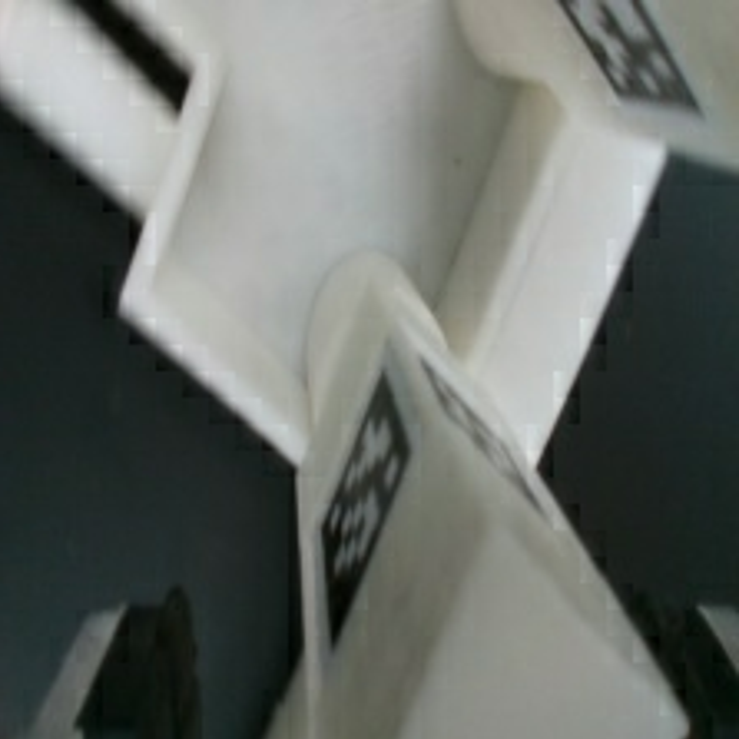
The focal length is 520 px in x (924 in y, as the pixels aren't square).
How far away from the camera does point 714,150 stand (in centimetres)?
7.9

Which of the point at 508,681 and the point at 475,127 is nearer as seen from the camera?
the point at 508,681

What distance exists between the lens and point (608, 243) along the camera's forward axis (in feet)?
0.401

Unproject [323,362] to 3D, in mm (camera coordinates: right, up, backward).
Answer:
(-11, 1, -126)

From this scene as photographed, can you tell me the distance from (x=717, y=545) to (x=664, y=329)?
0.054m

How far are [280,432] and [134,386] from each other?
0.145 feet

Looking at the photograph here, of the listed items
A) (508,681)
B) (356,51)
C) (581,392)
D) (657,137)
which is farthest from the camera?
(581,392)

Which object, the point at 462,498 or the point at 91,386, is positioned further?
the point at 91,386

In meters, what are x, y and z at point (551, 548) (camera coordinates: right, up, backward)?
(0.022, -0.012, -0.064)

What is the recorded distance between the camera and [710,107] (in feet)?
0.239

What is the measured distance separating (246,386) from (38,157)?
0.058m

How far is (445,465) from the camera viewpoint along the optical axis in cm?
6.2

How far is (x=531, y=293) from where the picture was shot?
0.122m

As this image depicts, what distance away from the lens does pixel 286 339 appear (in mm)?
139

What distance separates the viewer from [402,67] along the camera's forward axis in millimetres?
133

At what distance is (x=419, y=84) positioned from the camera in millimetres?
134

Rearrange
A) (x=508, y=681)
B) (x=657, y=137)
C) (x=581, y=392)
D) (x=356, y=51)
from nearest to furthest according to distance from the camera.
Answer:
(x=508, y=681)
(x=657, y=137)
(x=356, y=51)
(x=581, y=392)

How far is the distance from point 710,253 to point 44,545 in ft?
0.642

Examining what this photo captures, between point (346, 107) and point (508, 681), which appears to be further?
point (346, 107)

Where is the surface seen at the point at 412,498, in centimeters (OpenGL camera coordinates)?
(0.6, -0.9, -6.7)

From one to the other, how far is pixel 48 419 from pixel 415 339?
9.8 centimetres

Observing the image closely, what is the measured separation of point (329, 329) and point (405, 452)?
58 mm

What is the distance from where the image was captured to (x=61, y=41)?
0.105 meters
